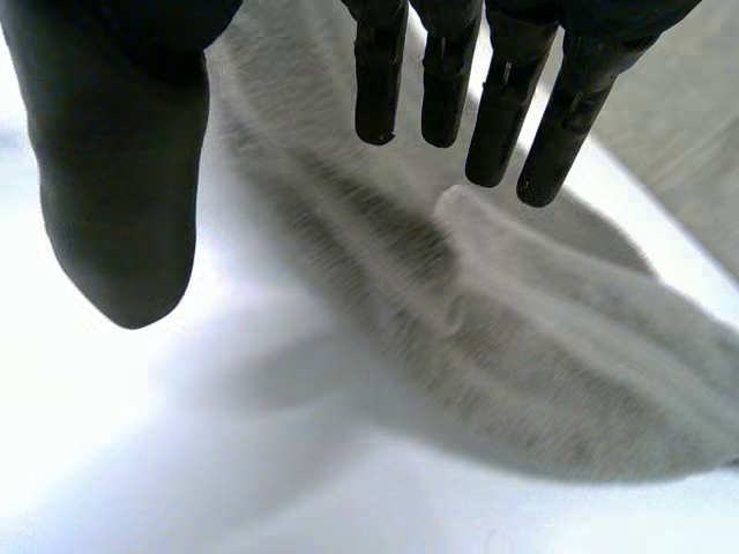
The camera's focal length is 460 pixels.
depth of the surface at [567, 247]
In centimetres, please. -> 45.7 centimetres
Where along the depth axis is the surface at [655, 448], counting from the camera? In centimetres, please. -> 36.2 centimetres
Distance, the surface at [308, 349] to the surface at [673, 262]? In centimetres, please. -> 43.6 centimetres
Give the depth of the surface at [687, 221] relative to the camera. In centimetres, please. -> 56.6 centimetres
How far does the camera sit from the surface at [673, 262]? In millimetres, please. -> 513 millimetres
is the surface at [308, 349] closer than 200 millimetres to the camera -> nope
